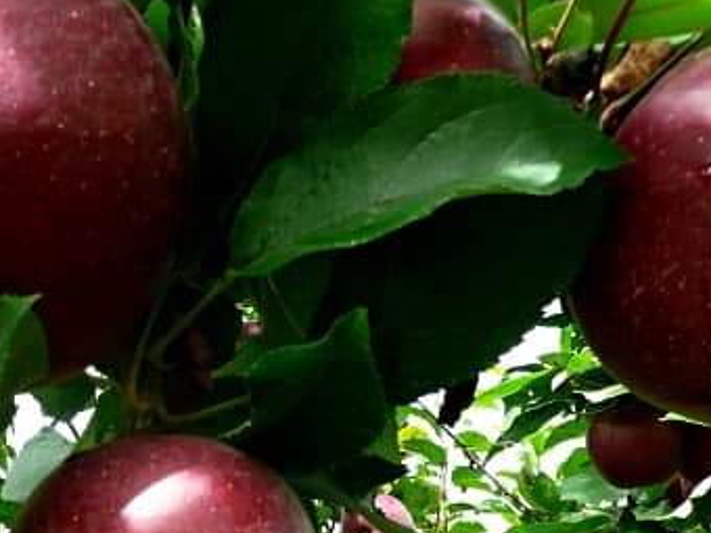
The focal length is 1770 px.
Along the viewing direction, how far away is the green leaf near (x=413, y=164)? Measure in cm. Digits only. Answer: 30.4
